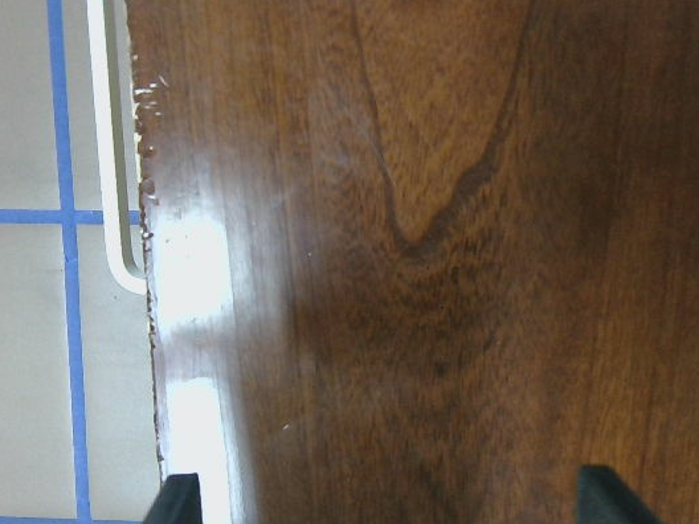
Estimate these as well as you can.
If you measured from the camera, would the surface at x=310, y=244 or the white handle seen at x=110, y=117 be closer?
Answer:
The surface at x=310, y=244
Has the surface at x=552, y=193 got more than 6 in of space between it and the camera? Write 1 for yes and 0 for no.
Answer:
1
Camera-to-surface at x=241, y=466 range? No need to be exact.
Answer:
9 in
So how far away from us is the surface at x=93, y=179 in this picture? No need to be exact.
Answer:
17 in
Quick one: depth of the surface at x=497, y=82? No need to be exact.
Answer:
9 in
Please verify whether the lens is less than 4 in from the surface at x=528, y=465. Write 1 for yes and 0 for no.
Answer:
0
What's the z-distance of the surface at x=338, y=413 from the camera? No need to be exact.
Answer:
9 in
